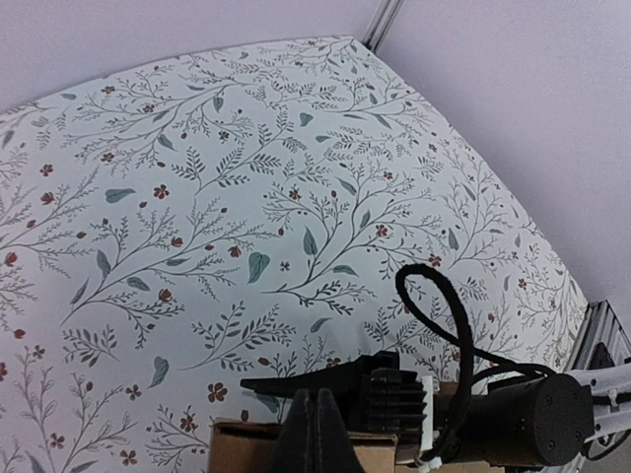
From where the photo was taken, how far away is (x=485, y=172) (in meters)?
0.516

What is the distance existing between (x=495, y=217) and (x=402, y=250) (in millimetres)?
205

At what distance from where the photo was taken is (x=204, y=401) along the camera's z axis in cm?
23.7

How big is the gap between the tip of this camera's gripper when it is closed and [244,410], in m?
0.184

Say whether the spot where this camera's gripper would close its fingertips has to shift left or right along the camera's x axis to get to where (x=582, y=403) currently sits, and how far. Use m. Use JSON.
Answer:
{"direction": "right", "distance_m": 0.167}

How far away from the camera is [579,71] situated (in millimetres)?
381

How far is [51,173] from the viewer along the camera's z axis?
0.934 feet

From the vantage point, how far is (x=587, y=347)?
398mm

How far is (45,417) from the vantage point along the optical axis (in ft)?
0.597

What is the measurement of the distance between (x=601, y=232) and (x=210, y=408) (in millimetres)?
647

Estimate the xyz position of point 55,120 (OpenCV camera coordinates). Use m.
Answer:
(-0.317, -0.137, 0.316)

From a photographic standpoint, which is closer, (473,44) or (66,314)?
(66,314)

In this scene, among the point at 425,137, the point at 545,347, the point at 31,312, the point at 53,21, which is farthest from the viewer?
the point at 425,137

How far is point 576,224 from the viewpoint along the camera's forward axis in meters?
0.482

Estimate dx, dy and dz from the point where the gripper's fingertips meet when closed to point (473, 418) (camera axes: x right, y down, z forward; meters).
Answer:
(0.106, 0.070, 0.088)

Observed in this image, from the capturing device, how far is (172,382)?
0.236m

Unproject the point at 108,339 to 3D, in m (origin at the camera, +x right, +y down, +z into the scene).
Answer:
(-0.169, 0.089, 0.234)

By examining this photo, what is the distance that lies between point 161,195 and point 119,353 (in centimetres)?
16.0

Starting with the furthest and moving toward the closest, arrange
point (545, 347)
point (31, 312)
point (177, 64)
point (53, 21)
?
point (177, 64) > point (545, 347) > point (53, 21) > point (31, 312)

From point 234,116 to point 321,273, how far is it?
228 mm

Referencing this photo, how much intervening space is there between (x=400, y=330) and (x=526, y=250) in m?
0.288

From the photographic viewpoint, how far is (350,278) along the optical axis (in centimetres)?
33.5

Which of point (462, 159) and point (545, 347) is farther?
point (462, 159)

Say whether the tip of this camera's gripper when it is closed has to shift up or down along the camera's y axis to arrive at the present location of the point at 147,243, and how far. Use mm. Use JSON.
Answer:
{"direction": "up", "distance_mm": 41}

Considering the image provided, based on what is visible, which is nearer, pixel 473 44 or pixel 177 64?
pixel 177 64

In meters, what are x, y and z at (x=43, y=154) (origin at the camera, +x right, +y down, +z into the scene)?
(-0.305, -0.088, 0.292)

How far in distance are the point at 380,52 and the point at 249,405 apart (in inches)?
28.59
